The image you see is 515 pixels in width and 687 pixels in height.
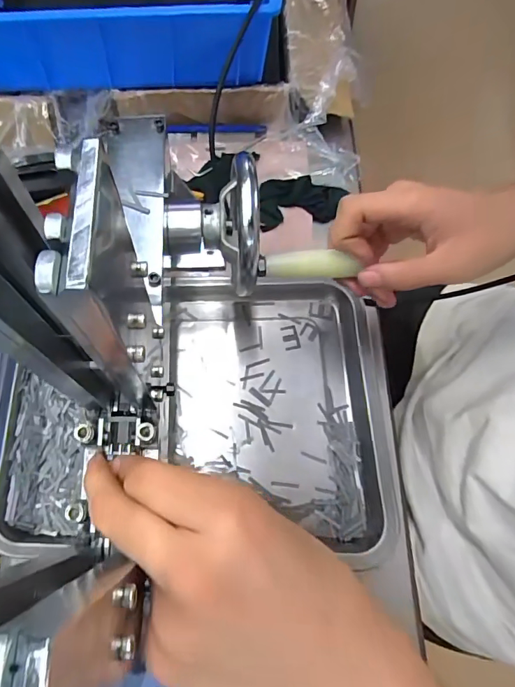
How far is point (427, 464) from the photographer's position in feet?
1.564

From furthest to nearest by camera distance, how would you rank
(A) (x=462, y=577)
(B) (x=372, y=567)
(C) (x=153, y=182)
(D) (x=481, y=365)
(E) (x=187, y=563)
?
1. (D) (x=481, y=365)
2. (A) (x=462, y=577)
3. (B) (x=372, y=567)
4. (C) (x=153, y=182)
5. (E) (x=187, y=563)

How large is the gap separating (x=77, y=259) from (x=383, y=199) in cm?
25.3

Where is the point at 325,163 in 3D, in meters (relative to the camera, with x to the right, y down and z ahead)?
(0.072, -0.209, 0.514)

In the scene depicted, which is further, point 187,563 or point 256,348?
point 256,348

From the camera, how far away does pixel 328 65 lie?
51.2 cm

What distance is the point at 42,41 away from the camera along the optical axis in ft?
1.275

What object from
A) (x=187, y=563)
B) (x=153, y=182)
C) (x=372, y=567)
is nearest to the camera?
(x=187, y=563)

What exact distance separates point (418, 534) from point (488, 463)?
0.332ft

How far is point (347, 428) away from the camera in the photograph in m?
0.425

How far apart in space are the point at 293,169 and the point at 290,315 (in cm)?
18.0

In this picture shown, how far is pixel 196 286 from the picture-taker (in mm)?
443

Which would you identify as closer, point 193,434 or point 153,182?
point 153,182

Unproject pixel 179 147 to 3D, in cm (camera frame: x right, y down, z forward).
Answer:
(-9.6, -23.4, 49.8)

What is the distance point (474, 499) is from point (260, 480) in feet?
0.576

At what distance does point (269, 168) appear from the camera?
0.510 meters

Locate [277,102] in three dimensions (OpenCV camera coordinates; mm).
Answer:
(18, -271, 487)

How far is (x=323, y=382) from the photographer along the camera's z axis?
437mm

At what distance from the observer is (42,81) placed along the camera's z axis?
17.09 inches

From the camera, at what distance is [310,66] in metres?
0.500

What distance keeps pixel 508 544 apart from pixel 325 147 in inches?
16.09

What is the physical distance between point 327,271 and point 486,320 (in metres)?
0.267

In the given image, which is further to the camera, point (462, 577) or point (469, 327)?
point (469, 327)
